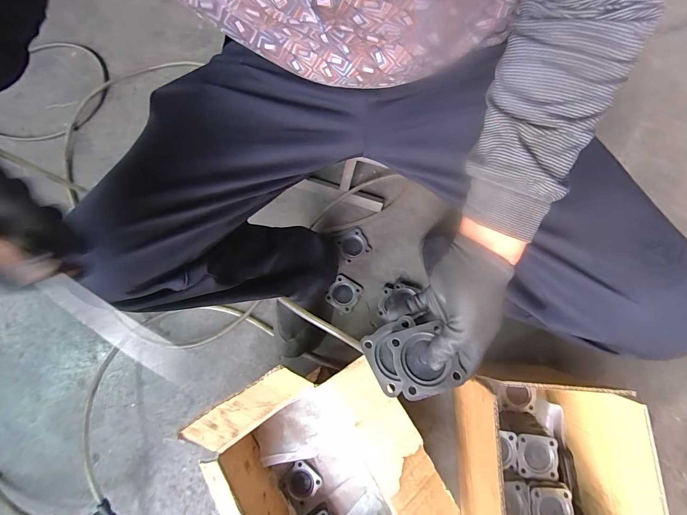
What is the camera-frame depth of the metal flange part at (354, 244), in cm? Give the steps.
Edge pixels: (339, 255), (368, 241)
Real span parallel to the image plane ≈ 7.5 cm
Span in pixels = √((368 − 339)² + (255 − 241)²) = 32 px
Focal length ≈ 340 px
Distance from the camera = focal length × real span ÷ span in pixels = 340 × 7.5 ÷ 32 = 79.7 cm
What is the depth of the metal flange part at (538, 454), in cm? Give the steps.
Edge pixels: (538, 435), (538, 480)
Real span parallel to the image plane ≈ 7.9 cm
Span in pixels = 480 − 435 = 45 px
Distance from the camera = focal length × real span ÷ span in pixels = 340 × 7.9 ÷ 45 = 59.7 cm
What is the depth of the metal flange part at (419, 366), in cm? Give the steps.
Edge pixels: (409, 326), (436, 395)
Real span parallel to the image plane ≈ 8.1 cm
Span in pixels = √((436 − 409)² + (395 − 326)²) = 74 px
Distance from the camera = focal length × real span ÷ span in pixels = 340 × 8.1 ÷ 74 = 37.2 cm
